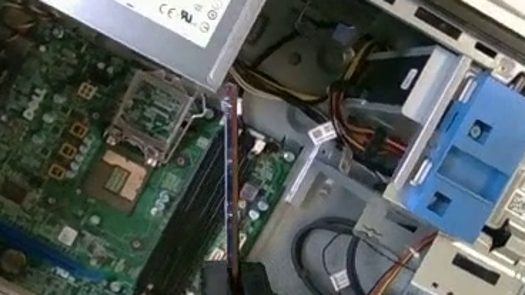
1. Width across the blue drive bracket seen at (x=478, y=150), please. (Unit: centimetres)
Approx. 4.6 centimetres.
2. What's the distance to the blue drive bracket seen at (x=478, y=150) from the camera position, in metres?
Approx. 0.292 metres.
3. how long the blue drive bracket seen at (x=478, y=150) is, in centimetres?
Approx. 8.2 centimetres.
